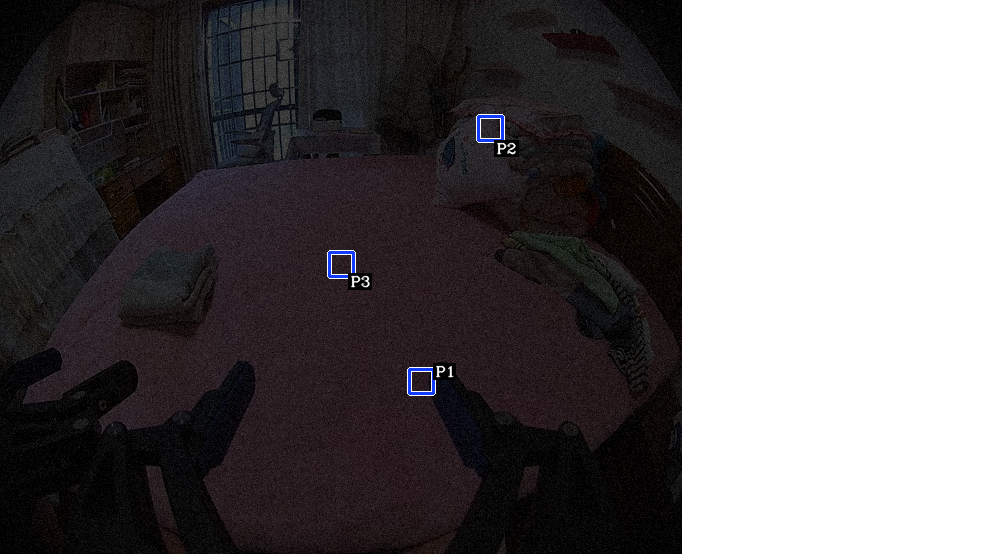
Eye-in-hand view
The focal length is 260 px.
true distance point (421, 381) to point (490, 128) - 88.9 centimeters
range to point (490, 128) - 68.3 centimeters
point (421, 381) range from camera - 38.3 centimeters
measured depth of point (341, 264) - 61.9 centimeters
